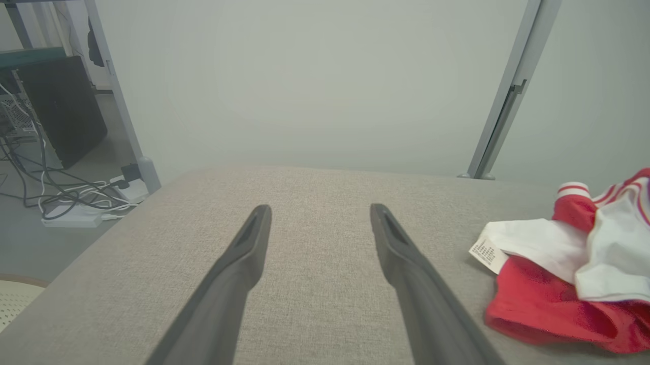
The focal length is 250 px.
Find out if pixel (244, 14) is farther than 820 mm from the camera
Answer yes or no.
No
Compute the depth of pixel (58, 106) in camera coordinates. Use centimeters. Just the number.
116.1
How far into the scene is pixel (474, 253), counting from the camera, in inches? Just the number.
9.4
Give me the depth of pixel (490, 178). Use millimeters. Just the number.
740
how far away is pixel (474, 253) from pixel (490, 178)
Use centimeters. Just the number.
62.2
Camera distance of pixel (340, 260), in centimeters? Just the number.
24.8
